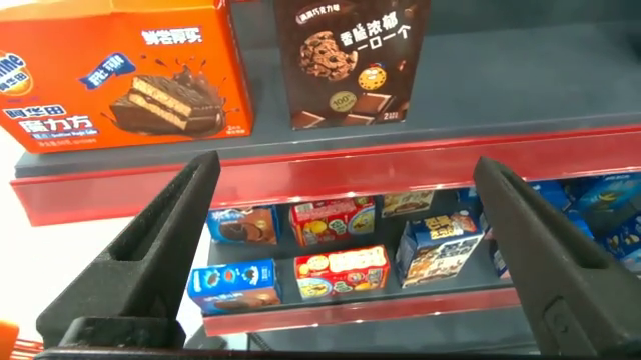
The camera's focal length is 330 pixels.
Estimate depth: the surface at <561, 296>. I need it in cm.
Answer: around 7.8 cm
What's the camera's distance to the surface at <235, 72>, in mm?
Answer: around 200 mm
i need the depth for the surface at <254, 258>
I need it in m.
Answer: around 0.591 m
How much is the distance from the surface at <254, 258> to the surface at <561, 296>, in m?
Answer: around 0.551 m
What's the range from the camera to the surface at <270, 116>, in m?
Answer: around 0.251 m
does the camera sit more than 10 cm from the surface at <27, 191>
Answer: yes
